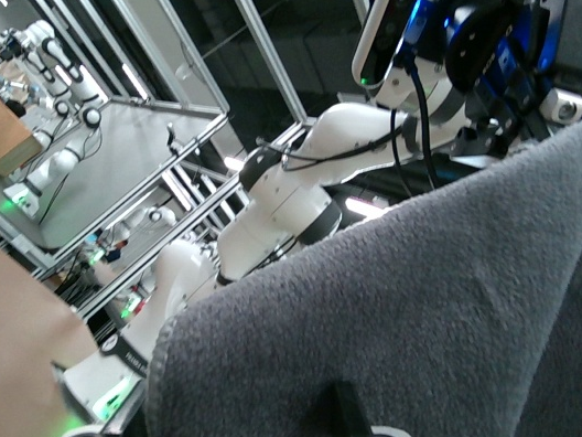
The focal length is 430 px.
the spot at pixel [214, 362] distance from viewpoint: 12.9 centimetres
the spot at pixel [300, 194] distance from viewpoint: 76.3 centimetres
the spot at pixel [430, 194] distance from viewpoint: 17.7 centimetres
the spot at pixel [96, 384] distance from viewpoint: 87.2 centimetres
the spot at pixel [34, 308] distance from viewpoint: 113.8 centimetres
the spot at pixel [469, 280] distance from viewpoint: 16.7 centimetres
